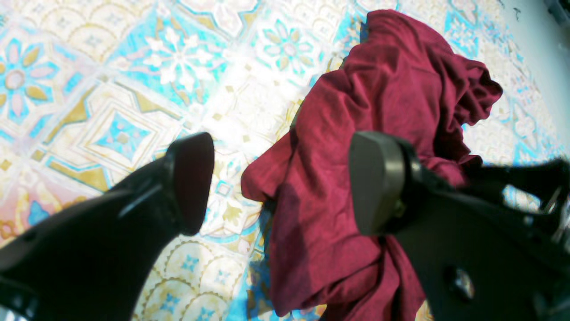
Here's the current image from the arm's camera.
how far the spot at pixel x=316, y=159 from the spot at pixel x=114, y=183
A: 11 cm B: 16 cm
B

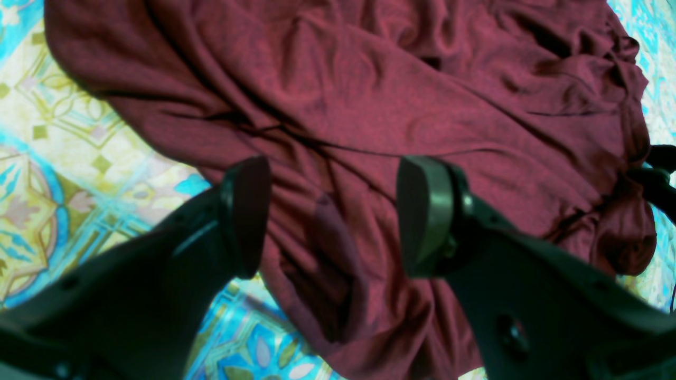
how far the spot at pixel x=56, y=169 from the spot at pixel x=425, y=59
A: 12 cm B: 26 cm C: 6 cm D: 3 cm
B

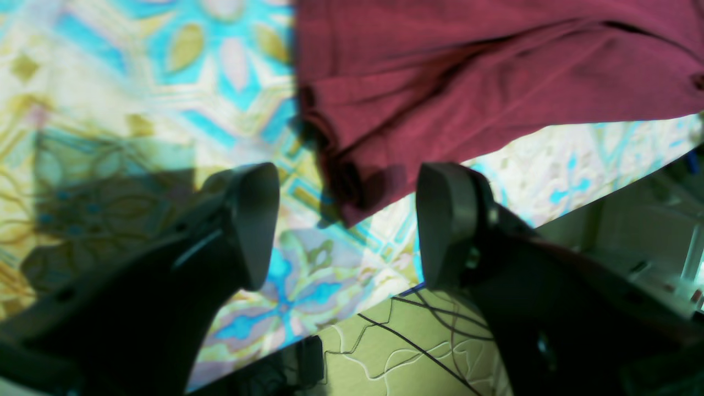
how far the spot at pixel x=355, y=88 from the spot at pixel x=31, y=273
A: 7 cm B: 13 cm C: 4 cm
B

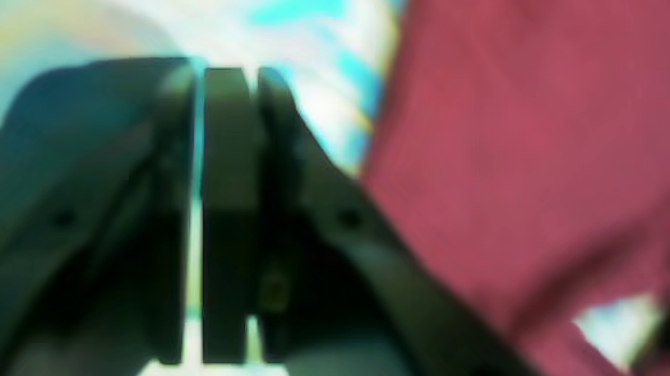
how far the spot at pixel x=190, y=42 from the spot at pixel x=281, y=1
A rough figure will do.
2 cm.

